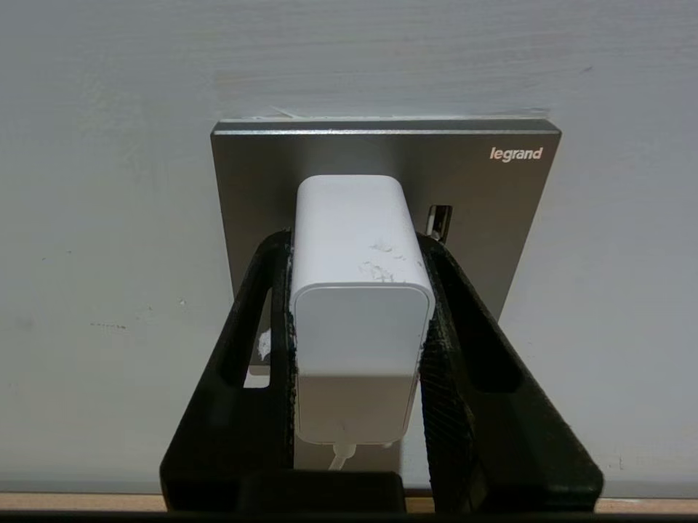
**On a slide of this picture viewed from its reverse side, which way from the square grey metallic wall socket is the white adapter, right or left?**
right

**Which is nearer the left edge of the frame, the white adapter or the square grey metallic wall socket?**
the white adapter

